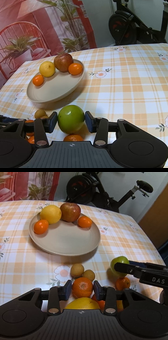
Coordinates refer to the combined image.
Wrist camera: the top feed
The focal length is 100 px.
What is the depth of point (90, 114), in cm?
12.4
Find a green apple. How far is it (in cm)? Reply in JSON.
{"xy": [71, 119], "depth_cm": 12.8}
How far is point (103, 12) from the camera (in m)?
1.058
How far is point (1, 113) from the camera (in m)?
0.319
